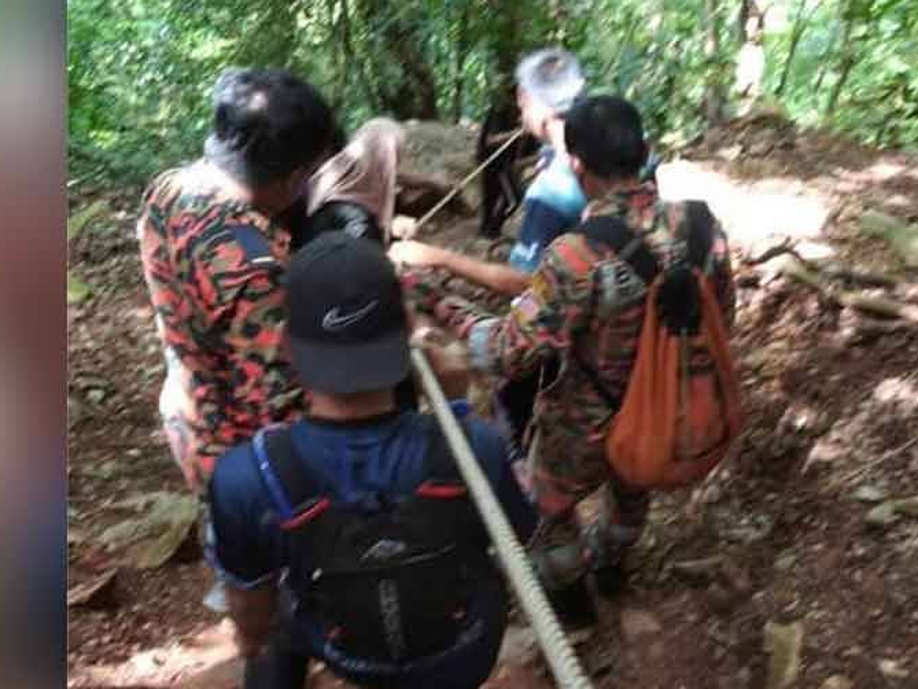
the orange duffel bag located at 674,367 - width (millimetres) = 262
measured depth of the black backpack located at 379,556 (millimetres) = 2923
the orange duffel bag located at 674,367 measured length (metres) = 0.491
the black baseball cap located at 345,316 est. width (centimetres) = 18.9
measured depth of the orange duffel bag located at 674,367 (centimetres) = 320.9
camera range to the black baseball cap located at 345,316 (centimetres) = 289.3
